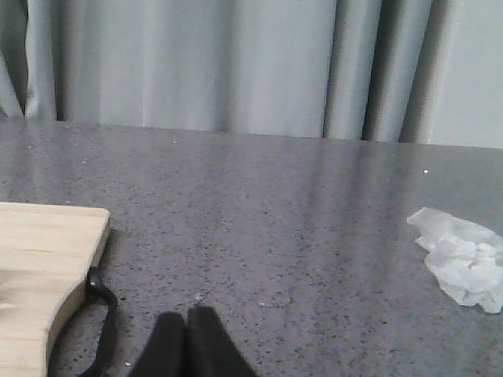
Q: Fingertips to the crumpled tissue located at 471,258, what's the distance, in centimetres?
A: About 28.6cm.
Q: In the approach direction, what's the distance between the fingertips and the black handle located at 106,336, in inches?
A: About 4.7in.
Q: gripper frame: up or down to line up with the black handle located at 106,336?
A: Down.
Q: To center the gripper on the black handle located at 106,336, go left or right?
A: Left.
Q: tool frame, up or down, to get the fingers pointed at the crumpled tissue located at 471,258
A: Down.
